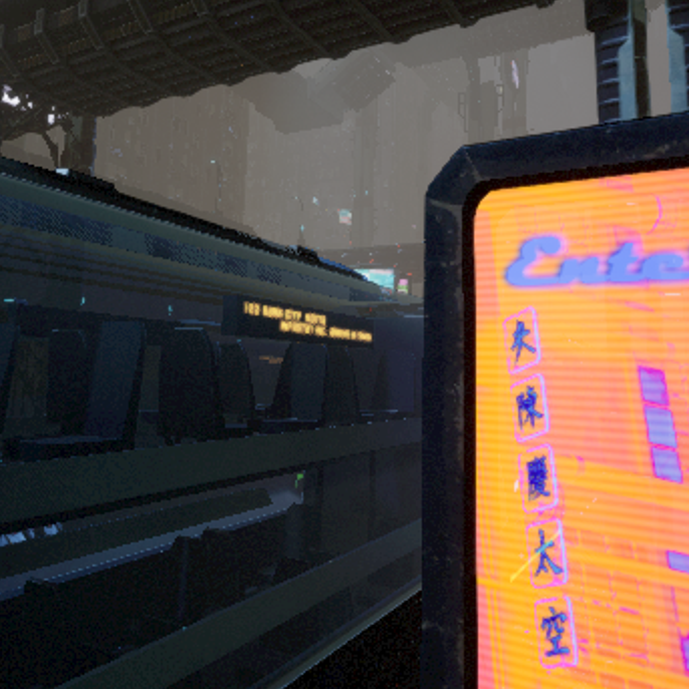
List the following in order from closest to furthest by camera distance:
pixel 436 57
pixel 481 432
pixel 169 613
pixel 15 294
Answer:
pixel 481 432 < pixel 169 613 < pixel 15 294 < pixel 436 57

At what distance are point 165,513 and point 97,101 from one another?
11374 millimetres

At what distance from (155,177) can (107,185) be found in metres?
48.8

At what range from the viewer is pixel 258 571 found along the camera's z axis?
323 inches

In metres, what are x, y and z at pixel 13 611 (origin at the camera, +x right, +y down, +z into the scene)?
(-2.65, 2.08, 5.37)

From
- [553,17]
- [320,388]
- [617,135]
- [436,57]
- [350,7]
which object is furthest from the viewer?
[436,57]

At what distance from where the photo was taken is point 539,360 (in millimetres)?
11233

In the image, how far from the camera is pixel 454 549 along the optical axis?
2279 mm

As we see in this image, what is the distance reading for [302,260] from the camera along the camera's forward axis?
6.23 meters

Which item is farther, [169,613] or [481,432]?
[169,613]

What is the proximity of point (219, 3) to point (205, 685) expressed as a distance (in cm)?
1002

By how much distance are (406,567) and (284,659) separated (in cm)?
212

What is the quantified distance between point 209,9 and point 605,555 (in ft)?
57.5

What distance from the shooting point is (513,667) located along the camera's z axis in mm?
7680

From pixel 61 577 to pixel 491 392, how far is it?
4.85 metres

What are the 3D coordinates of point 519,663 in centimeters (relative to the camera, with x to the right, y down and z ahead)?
(191, 346, 765)

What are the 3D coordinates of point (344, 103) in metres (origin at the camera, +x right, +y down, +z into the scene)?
(-0.06, -20.92, 53.18)

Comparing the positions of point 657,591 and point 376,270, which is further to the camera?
point 376,270

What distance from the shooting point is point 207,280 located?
39.8 metres

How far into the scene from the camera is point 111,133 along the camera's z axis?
147 feet

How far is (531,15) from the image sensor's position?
140ft

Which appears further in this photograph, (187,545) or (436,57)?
(436,57)

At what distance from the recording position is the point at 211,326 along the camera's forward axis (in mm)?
15152
